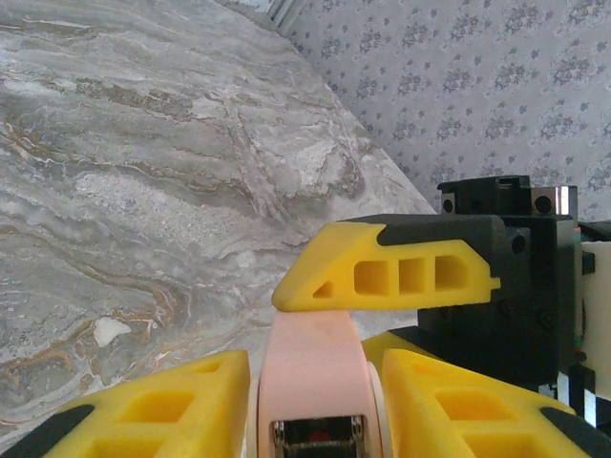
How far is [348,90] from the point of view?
2.544 ft

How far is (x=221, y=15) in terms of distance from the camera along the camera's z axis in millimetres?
611

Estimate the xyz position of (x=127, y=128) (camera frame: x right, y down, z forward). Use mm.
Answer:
(-171, -95, 349)

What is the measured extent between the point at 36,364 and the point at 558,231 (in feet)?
0.85

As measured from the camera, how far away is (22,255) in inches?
9.22

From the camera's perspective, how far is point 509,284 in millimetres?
114

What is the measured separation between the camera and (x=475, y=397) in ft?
0.23

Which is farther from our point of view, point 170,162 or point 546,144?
point 546,144

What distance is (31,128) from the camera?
0.29 metres

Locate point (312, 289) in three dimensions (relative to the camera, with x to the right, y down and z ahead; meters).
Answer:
(0.001, 0.017, 0.109)

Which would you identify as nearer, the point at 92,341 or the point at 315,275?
the point at 315,275

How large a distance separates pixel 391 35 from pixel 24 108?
619mm

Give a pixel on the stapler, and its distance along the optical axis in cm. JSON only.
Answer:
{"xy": [309, 367], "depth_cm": 6.9}

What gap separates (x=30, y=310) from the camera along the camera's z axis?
220 millimetres

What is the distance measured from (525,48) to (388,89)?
0.24 metres

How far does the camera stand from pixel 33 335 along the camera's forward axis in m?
0.21

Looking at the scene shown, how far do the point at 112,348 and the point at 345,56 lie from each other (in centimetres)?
70.4

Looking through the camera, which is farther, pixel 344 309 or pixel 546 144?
pixel 546 144
